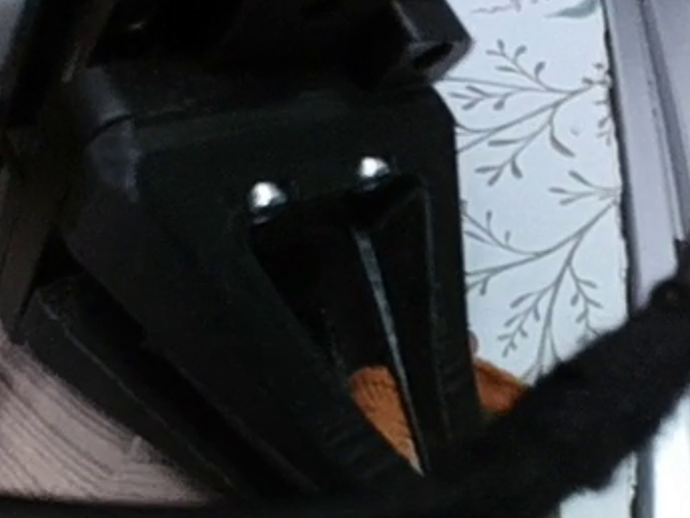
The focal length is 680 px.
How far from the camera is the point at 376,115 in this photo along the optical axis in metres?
0.10

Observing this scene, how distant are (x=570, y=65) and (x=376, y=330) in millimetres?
146

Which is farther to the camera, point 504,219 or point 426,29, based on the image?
point 504,219

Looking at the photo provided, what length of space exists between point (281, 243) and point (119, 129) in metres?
0.04

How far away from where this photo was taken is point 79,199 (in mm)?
80

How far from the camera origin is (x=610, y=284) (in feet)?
0.51

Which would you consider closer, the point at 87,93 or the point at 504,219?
the point at 87,93

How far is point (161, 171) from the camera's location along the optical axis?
3.02 inches

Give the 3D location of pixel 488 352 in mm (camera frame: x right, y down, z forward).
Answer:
(32, 21, 148)

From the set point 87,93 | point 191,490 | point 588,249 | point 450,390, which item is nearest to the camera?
point 87,93

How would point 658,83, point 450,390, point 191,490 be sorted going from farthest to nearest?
point 658,83 → point 191,490 → point 450,390

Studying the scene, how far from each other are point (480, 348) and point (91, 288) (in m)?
0.09

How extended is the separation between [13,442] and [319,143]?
0.364 feet

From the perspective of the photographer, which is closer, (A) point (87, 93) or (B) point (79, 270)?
(A) point (87, 93)

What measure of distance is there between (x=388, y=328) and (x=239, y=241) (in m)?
0.04

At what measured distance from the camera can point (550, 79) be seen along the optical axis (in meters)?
0.21

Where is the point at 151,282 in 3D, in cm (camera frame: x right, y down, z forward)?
(-2.4, 0.3, 8.1)

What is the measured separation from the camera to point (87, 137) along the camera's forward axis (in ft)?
0.25

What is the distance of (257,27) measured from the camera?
0.09m

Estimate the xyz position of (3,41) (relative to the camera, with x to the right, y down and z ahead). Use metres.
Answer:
(-0.049, -0.031, 0.087)

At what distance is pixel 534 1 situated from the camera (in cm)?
24.4

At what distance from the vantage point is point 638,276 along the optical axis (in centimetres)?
15.6
